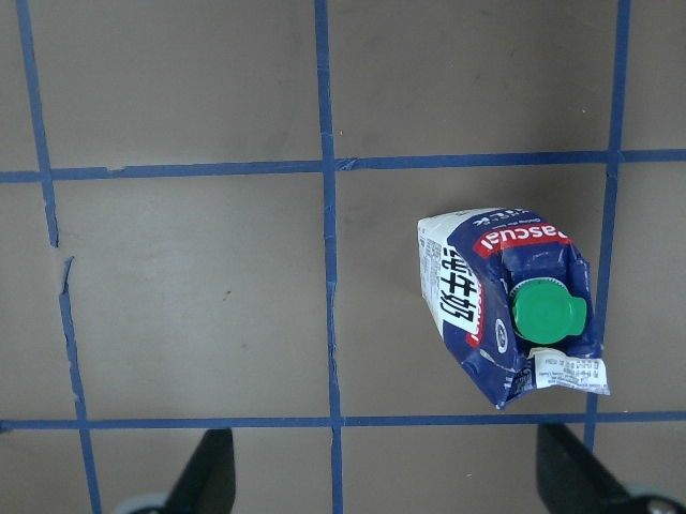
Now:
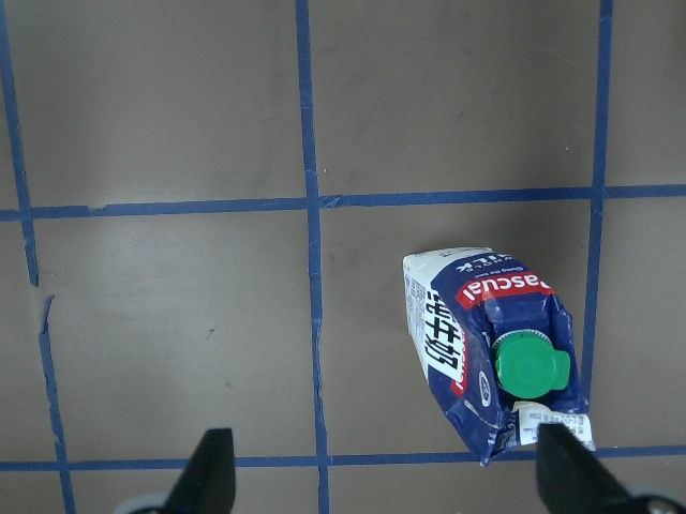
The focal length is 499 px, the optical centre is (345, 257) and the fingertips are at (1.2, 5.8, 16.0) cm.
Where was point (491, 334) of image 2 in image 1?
[509, 282]
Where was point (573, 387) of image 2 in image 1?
[589, 333]
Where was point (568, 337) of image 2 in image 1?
[585, 284]
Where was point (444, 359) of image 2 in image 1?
[459, 313]
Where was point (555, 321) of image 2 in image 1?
[572, 270]
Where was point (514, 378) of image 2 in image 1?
[531, 324]
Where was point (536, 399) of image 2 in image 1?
[552, 345]
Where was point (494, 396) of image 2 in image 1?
[511, 342]
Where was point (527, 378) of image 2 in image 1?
[544, 324]
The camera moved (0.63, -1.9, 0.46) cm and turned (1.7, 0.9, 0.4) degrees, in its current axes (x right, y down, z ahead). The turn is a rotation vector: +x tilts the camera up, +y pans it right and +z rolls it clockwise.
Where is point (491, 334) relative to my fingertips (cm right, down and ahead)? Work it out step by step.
Match in image 1: (509, 282)
Lens distortion: small
Corrected for the turn = (509, 282) rotated by (-1.7, -0.9, -0.4) degrees = (501, 296)
Shift in y = 296 - 334 = -38 px
Pixels from centre = 296 - 257 = 39 px
Depth = (focal length * move down - pixels from centre * move ahead) / shift = (499 * (-1.9) - 39 * 0.46) / (-38) = (-948.1 - 17.94) / (-38) = -966.04 / (-38) = 25.4 cm
Right of the camera = (x - centre x) * depth / focal length = (491 - 345) * 25.4 / 499 = 7.4 cm
Down from the camera = (y - centre y) * depth / focal length = (334 - 257) * 25.4 / 499 = 3.9 cm
Offset = (right, down, depth) - fingertips = (7.4, 3.9, 25.4) - (1.2, 5.8, 16.0) = (6.2, -1.9, 9.4) cm
Between the fingers? no
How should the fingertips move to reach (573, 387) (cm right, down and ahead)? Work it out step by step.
Match in image 1: (589, 333)
Lens distortion: small
Corrected for the turn = (589, 333) rotated by (-1.7, -0.9, -0.4) degrees = (581, 346)
Shift in y = 346 - 387 = -41 px
Pixels from centre = 346 - 257 = 89 px
Depth = (focal length * move down - pixels from centre * move ahead) / shift = (499 * (-1.9) - 89 * 0.46) / (-41) = (-948.1 - 40.94) / (-41) = -989.04 / (-41) = 24.1 cm
Right of the camera = (x - centre x) * depth / focal length = (573 - 345) * 24.1 / 499 = 11.0 cm
Down from the camera = (y - centre y) * depth / focal length = (387 - 257) * 24.1 / 499 = 6.3 cm
Offset = (right, down, depth) - fingertips = (11.0, 6.3, 24.1) - (1.2, 5.8, 16.0) = (9.8, 0.5, 8.1) cm
Between the fingers? no
